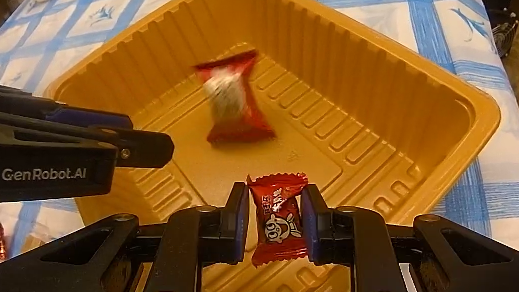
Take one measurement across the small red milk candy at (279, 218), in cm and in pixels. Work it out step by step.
Real size ≈ 3.1 cm
Endpoints: (277, 174), (282, 260)
Apparent size = √((282 − 277)² + (260 − 174)²) = 86 px
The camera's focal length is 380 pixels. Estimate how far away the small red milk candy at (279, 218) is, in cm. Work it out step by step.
Distance from the camera = focal length × real size ÷ apparent size = 380 × 3.1 ÷ 86 = 13.7 cm
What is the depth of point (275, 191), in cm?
13.3
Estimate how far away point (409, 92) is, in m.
0.221
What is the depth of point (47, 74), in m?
0.423
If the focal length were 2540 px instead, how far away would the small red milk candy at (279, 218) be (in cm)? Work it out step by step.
Distance from the camera = focal length × real size ÷ apparent size = 2540 × 3.1 ÷ 86 = 91.6 cm
